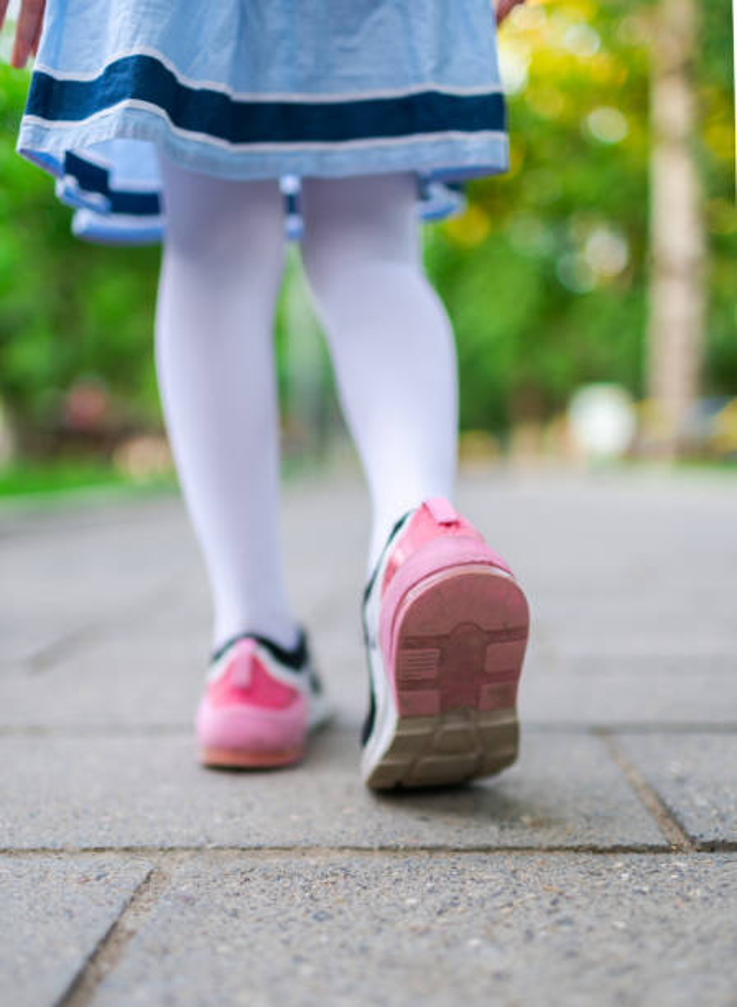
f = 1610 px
The real width of the pink sneaker at column 440, row 652 is roughly 8.1 cm.
The distance between the lens and the pink sneaker at column 440, row 652 is 83.4 cm.
